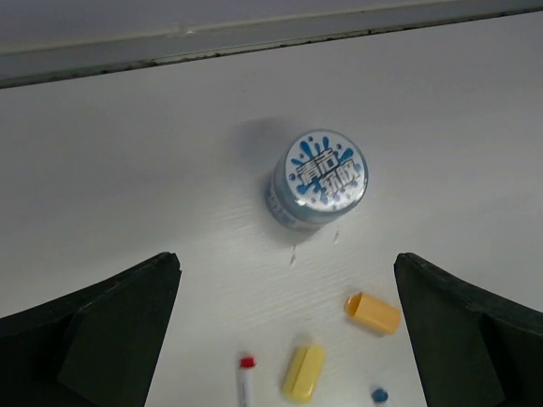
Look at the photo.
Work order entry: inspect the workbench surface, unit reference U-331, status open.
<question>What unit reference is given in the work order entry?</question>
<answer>U-331</answer>
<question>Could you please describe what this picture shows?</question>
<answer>The picture shows a dimly lit, pale surface viewed from above, with a round, labelled container near the middle, several small colourful objects below it and two dark gripper fingers at the lower edges.</answer>
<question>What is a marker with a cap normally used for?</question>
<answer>Writing or drawing</answer>
<question>In order to align with the point at [318, 180], should the arm translate left or right? Tell me briefly.</question>
<answer>It's right for the point at [318, 180].</answer>
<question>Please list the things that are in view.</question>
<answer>In view are a round container with a blue splash design on its lid, a white stick-like item with a red end, a yellow block-like object, an orange cylindrical piece, a small blue object and two dark gripper fingers on a pale surface.</answer>
<question>distance camera the point at [318, 180]
Tell me briefly.</question>
<answer>It's about 24.8 centimetres away.</answer>
